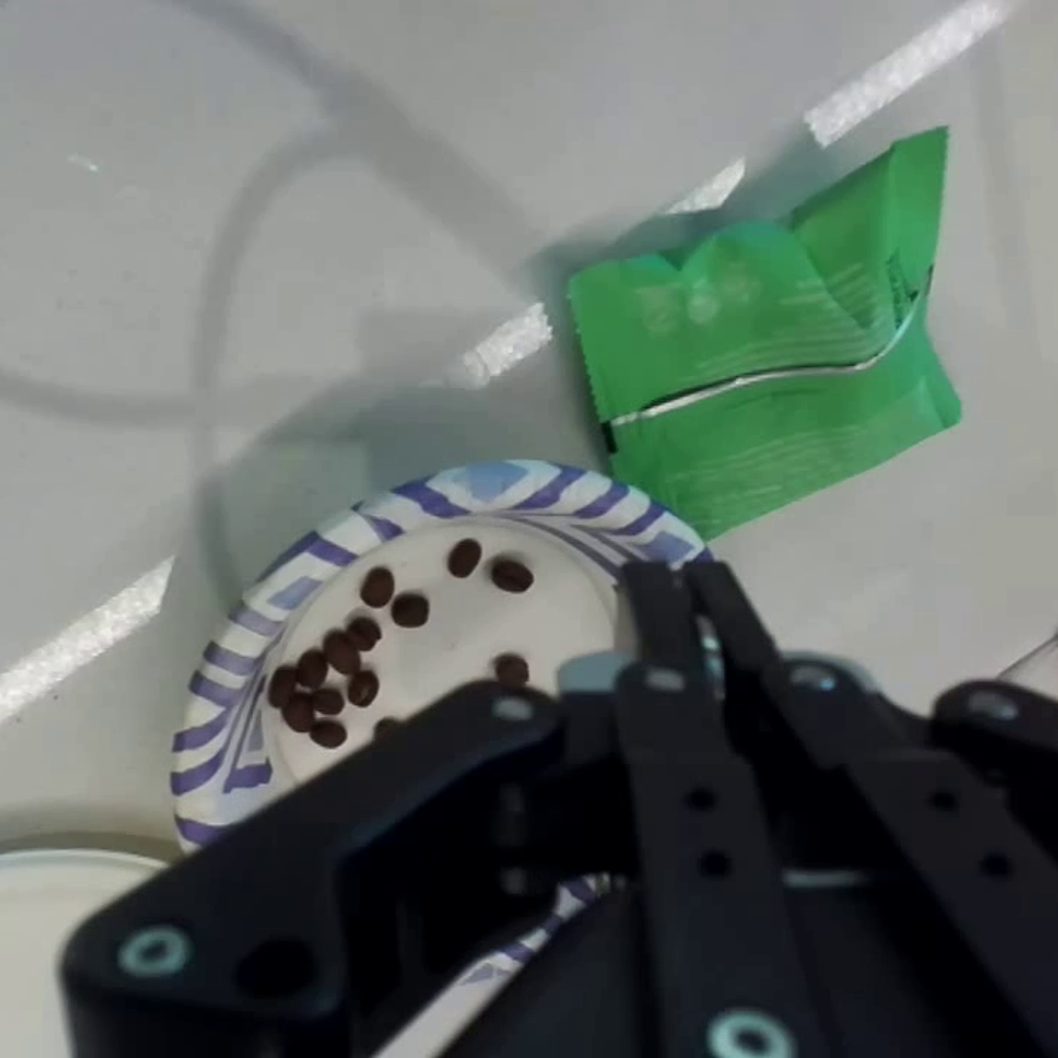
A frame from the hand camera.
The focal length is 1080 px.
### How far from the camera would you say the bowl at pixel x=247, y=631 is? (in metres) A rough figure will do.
About 0.24m from the camera.

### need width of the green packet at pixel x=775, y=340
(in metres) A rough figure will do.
I'd estimate 0.09m.

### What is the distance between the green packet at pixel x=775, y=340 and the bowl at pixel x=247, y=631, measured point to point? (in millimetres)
Straight line: 143mm.

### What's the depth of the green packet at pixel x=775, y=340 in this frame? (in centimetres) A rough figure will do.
26cm from the camera.

